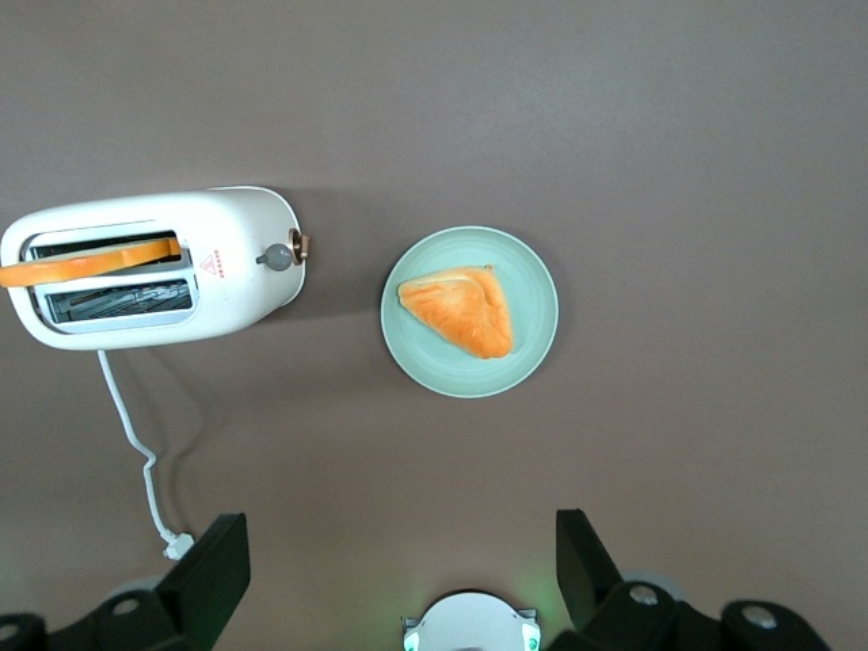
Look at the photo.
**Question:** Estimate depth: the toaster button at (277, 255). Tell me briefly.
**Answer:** Maybe 45.7 centimetres.

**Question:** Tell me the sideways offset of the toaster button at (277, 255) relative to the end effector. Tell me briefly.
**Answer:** Something like 13.4 centimetres to the left.

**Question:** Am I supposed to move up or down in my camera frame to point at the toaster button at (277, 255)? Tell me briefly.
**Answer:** Up, in the camera frame.

